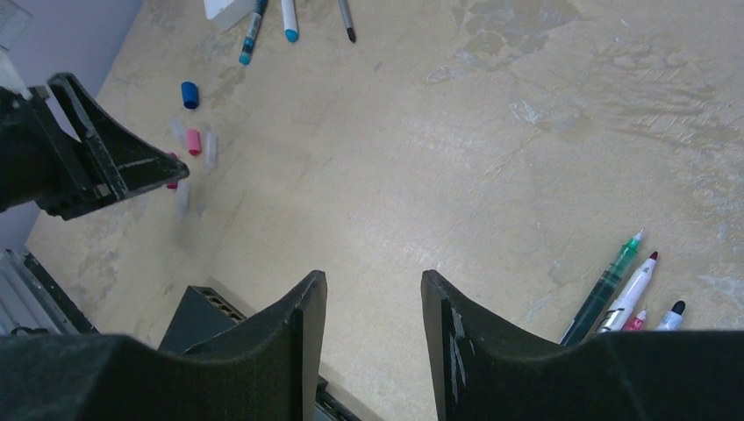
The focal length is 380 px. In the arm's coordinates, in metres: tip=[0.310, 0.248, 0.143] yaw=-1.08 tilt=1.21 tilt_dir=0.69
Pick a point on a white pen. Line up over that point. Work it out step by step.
White pen: at (621, 307)
Going straight down, the gripper lands at: (462, 312)
Gap right in the image ≈ 0.092 m
Gap up in the image ≈ -0.002 m
Image right, in the arm's axes = (cos(yaw), sin(yaw)) = (cos(-1.08), sin(-1.08)) = (0.471, -0.882)
Image up, in the arm's axes = (-sin(yaw), cos(yaw)) = (0.882, 0.471)
Move = gap right × image right + gap up × image up = 0.092 × (0.471, -0.882) + (-0.002) × (0.882, 0.471) = (0.042, -0.082) m
Goal = tip + move = (0.310, 0.248) + (0.042, -0.082) = (0.352, 0.166) m
Distance to move = √(0.042² + (-0.082)²) = 0.092 m
Already lined up (within 0.02 m)? 0.092 ≥ 0.02, so no
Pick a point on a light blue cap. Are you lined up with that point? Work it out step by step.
Light blue cap: at (290, 32)
Going straight down, the gripper lands at: (462, 312)
Gap right in the image ≈ -0.149 m
Gap up in the image ≈ 0.283 m
Image right, in the arm's axes = (cos(yaw), sin(yaw)) = (cos(-1.08), sin(-1.08)) = (0.471, -0.882)
Image up, in the arm's axes = (-sin(yaw), cos(yaw)) = (0.882, 0.471)
Move = gap right × image right + gap up × image up = -0.149 × (0.471, -0.882) + 0.283 × (0.882, 0.471) = (0.179, 0.265) m
Goal = tip + move = (0.310, 0.248) + (0.179, 0.265) = (0.489, 0.513) m
Distance to move = √(0.179² + 0.265²) = 0.320 m
Lined up (within 0.02 m)? 0.320 ≥ 0.02, so no
